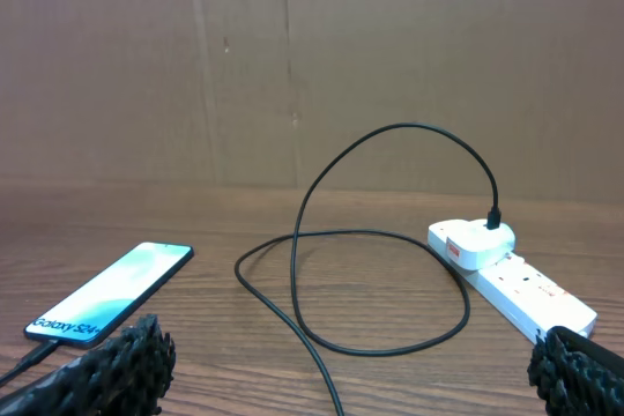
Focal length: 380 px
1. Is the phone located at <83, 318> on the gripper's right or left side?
left
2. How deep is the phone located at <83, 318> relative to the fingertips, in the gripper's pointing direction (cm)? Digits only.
20.1
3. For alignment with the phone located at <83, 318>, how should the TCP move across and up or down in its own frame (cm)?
26.3 to the left; 17.0 down
